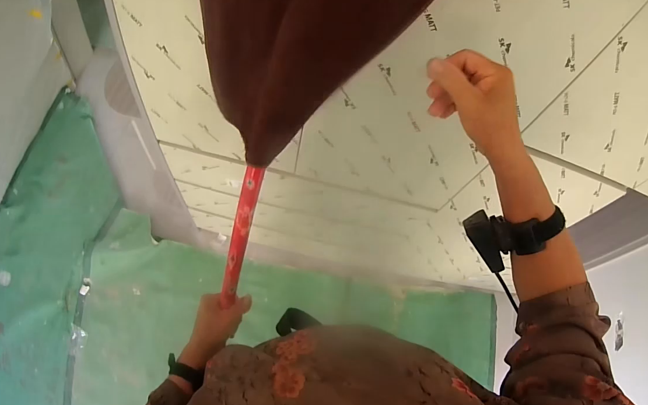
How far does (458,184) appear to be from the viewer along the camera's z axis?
2.468 feet

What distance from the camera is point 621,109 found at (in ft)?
1.385

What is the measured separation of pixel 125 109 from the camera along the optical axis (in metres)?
0.863

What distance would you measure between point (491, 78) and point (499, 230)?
16.1 centimetres

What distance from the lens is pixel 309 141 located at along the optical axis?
718 mm

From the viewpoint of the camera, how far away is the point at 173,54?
552 millimetres

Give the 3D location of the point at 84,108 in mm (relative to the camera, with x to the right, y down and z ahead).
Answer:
(-1270, -459, 1518)

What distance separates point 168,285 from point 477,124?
141.6cm

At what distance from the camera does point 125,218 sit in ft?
4.652

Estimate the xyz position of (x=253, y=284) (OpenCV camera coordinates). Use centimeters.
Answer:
(-30.1, 34.0, 146.6)

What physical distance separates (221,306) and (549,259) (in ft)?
1.439

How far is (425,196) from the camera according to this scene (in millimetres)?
814

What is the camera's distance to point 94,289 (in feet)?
4.294

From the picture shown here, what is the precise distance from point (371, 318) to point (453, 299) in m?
0.386

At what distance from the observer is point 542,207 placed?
309mm

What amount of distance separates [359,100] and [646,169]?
2.033 ft

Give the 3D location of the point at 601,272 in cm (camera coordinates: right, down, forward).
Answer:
(89.5, 24.3, 90.3)

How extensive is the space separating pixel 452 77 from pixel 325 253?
3.542ft
